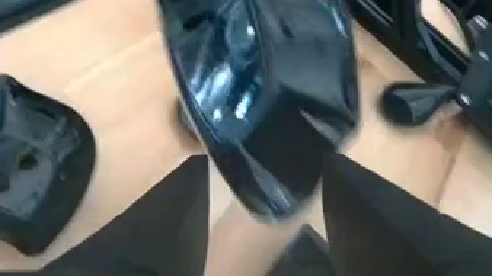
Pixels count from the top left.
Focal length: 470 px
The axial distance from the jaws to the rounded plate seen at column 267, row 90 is 2.2 cm.
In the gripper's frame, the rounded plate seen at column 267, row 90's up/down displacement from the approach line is 1.2 cm up.
